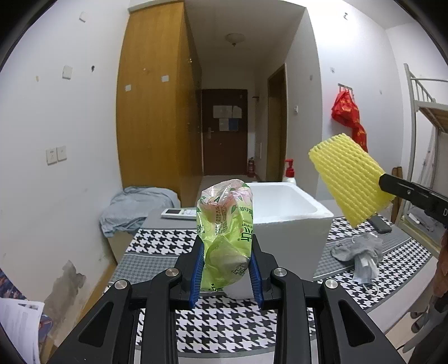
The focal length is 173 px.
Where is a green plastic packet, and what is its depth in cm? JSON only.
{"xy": [224, 232], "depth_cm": 11.1}
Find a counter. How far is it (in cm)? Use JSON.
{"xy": [229, 325], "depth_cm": 21.8}
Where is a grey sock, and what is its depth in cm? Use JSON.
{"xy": [355, 248], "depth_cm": 30.0}
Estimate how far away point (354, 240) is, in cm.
39.4
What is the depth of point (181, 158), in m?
1.61
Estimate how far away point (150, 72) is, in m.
1.12
